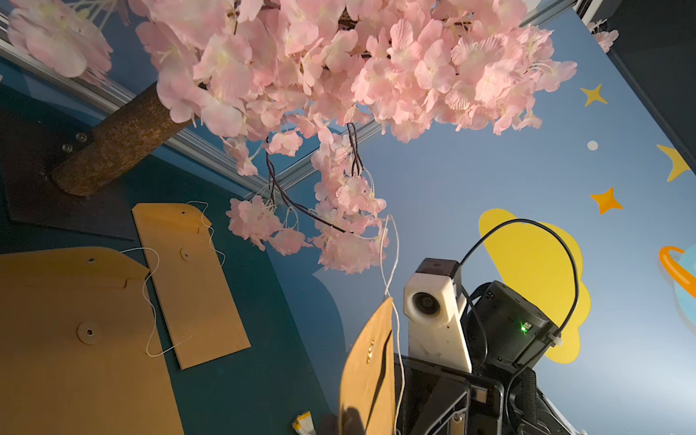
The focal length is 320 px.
What's the depth to point x=215, y=45, in centimetres? A rough figure will do. Spell it out. seventeen centimetres
From where this photo was taken, how far away is point x=243, y=313, in centimetres? A rough figure will do. Spell it out. fifty-eight centimetres
dist point x=118, y=150 to point x=668, y=215, in centimetres? A rough figure will do. Spell it out. ninety-nine centimetres
Estimate how far point x=243, y=313 lies from point x=215, y=45 in the physical scene. Report lengths in centimetres. A rough figure will do. Spell it out. fifty centimetres
